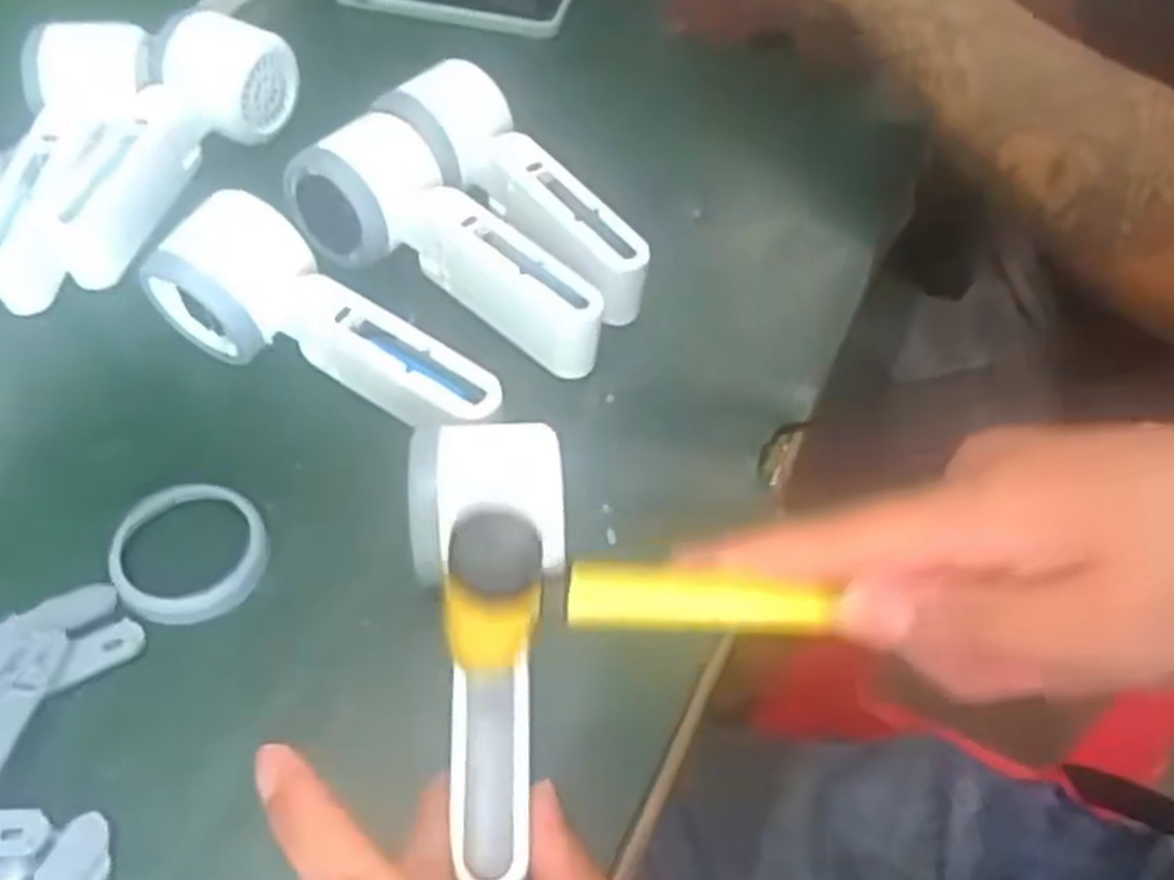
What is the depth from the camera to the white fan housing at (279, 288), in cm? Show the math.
Opposite edges: (202, 202), (487, 420)
Real span across the line of sight ≈ 15.2 cm
Apparent span = √((487 - 202)² + (420 - 202)²) = 359 px
Focal length ≈ 1030 px
Distance = focal length × real span / apparent span = 1030 × 15.2 / 359 = 43.6 cm
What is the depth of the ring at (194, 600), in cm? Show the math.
Opposite edges: (107, 556), (269, 556)
Real span across the line of sight ≈ 6.3 cm
Apparent span = 269 - 107 = 162 px
Distance = focal length × real span / apparent span = 1030 × 6.3 / 162 = 40.1 cm
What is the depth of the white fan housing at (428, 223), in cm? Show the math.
Opposite edges: (313, 144), (580, 378)
Real span across the line of sight ≈ 16.3 cm
Apparent span = √((580 - 313)² + (378 - 144)²) = 355 px
Distance = focal length × real span / apparent span = 1030 × 16.3 / 355 = 47.3 cm
